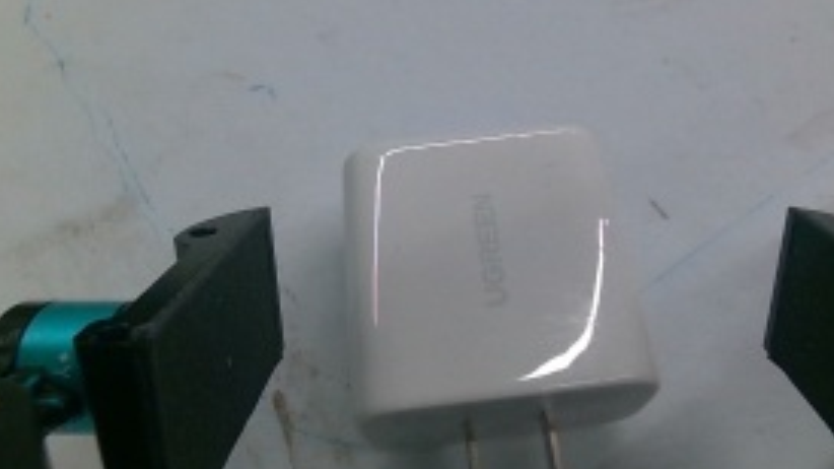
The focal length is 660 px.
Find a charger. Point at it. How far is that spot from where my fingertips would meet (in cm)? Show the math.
Where the fingertips would meet: pixel (522, 284), depth: about 11.4 cm
Charger: pixel (494, 309), depth: about 10.3 cm
Forward = object depth - fingertip depth = 10.3 - 11.4 = -1.1 cm
Right of the fingertips: about -0.5 cm
Down from the fingertips: about 0.3 cm
Total distance = sqrt(forward^2 + right^2 + down^2) = sqrt((-1.1)^2 + (-0.5)^2 + 0.3^2) = 1.2 cm
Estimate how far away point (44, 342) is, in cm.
7.6
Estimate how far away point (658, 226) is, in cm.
14.1
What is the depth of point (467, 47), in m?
0.166
